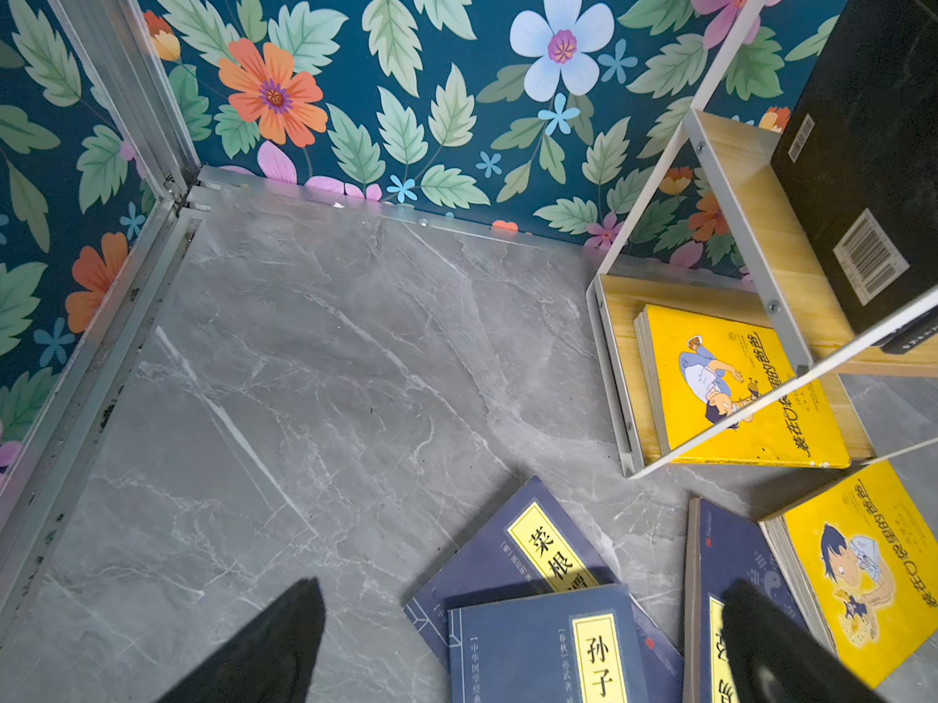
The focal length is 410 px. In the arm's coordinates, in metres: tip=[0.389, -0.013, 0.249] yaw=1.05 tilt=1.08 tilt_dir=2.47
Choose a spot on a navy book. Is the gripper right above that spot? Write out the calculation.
Navy book: pixel (546, 659)
Spot straight below the gripper: (429, 645)
Gap right in the picture ≈ 0.078 m
Gap up in the picture ≈ -0.009 m
Picture right, in the arm's axes = (cos(yaw), sin(yaw)) = (cos(1.05), sin(1.05)) = (0.498, 0.867)
Picture up, in the arm's axes = (-sin(yaw), cos(yaw)) = (-0.867, 0.498)
Move = gap right × picture right + gap up × picture up = 0.078 × (0.498, 0.867) + (-0.009) × (-0.867, 0.498) = (0.047, 0.063) m
Target = tip + move = (0.389, -0.013) + (0.047, 0.063) = (0.436, 0.050) m
Distance to move = √(0.047² + 0.063²) = 0.079 m
Lined up (within 0.02 m)? 0.079 ≥ 0.02, so no
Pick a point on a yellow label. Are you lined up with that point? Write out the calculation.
Yellow label: pixel (595, 636)
Spot straight below the gripper: (429, 645)
Gap right in the picture ≈ 0.112 m
Gap up in the picture ≈ 0.004 m
Picture right, in the arm's axes = (cos(yaw), sin(yaw)) = (cos(1.05), sin(1.05)) = (0.498, 0.867)
Picture up, in the arm's axes = (-sin(yaw), cos(yaw)) = (-0.867, 0.498)
Move = gap right × picture right + gap up × picture up = 0.112 × (0.498, 0.867) + 0.004 × (-0.867, 0.498) = (0.052, 0.099) m
Target = tip + move = (0.389, -0.013) + (0.052, 0.099) = (0.441, 0.086) m
Distance to move = √(0.052² + 0.099²) = 0.112 m
Lined up (within 0.02 m)? 0.112 ≥ 0.02, so no
